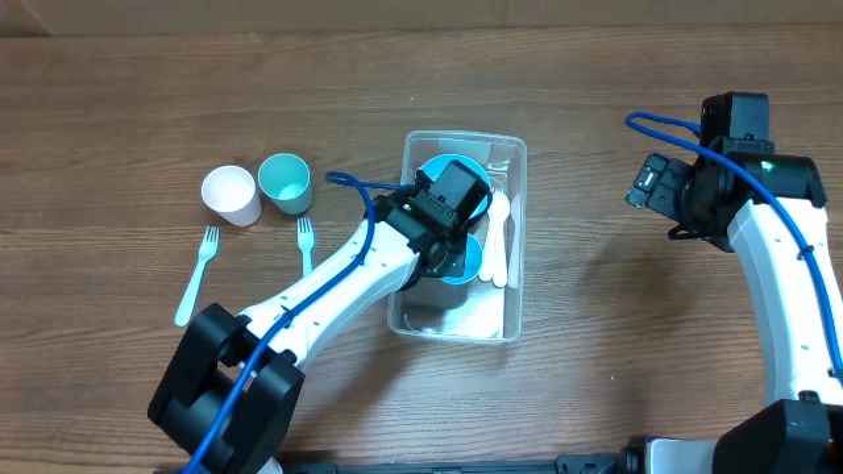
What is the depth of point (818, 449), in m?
0.402
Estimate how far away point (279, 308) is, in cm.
46.8
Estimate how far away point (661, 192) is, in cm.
70.9
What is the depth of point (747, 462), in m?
0.444
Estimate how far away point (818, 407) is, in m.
0.405
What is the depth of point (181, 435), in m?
0.455
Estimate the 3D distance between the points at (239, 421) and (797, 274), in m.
0.438
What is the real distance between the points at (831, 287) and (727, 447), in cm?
14.8
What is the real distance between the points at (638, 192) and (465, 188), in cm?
23.8
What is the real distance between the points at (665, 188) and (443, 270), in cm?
28.3
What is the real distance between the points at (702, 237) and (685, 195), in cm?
8.0
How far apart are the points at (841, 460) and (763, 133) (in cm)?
29.9
